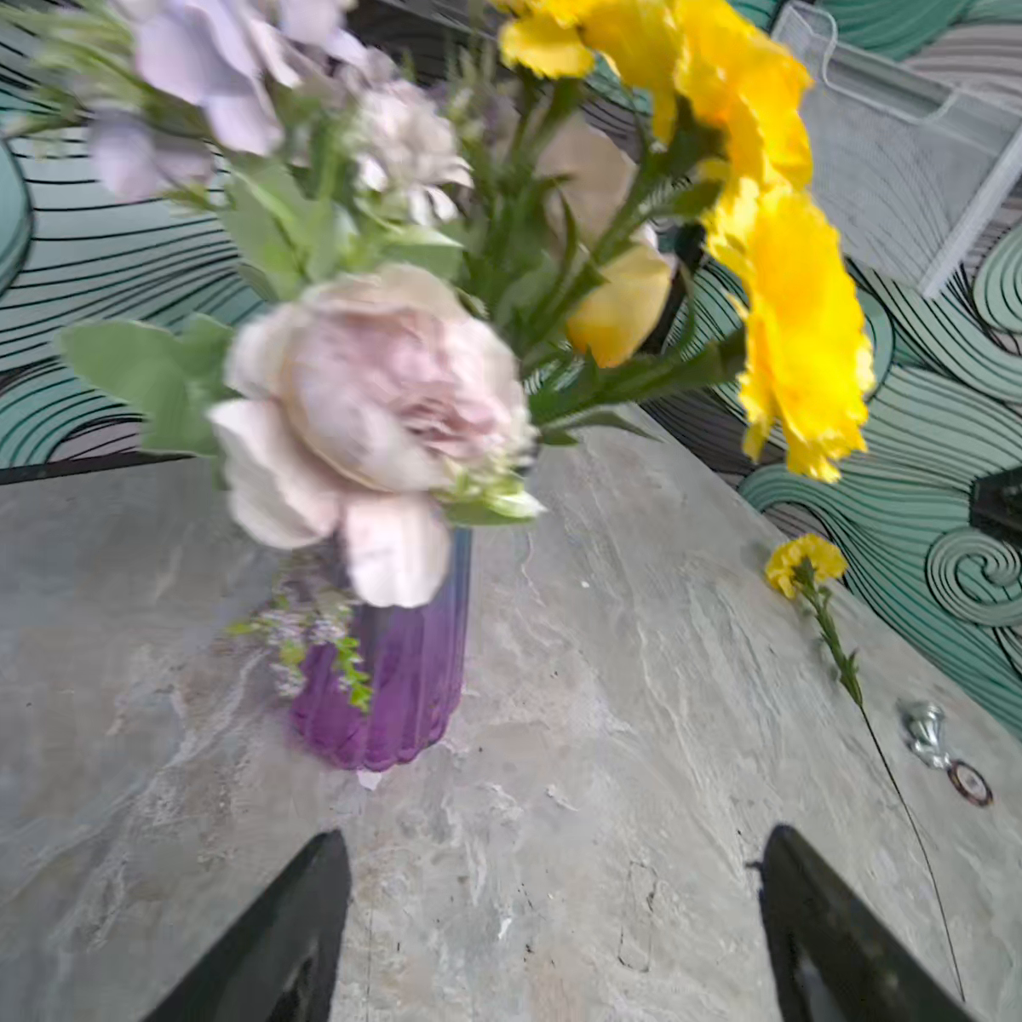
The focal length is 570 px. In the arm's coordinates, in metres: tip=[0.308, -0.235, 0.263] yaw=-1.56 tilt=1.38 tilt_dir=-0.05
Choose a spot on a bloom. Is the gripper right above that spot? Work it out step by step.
Bloom: at (374, 381)
Going straight down, the gripper lands: below the picture
Error right in the picture ≈ -0.047 m
Error up in the picture ≈ 0.058 m
Picture right, in the arm's axes = (cos(yaw), sin(yaw)) = (cos(-1.56), sin(-1.56)) = (0.011, -1.000)
Picture up, in the arm's axes = (-sin(yaw), cos(yaw)) = (1.000, 0.011)
Move = error right × picture right + error up × picture up = -0.047 × (0.011, -1.000) + 0.058 × (1.000, 0.011) = (0.057, 0.048) m
Target = tip + move = (0.308, -0.235) + (0.057, 0.048) = (0.365, -0.187) m
Distance to move = √(0.057² + 0.048²) = 0.075 m
Lined up (within 0.02 m)? 0.075 ≥ 0.02, so no
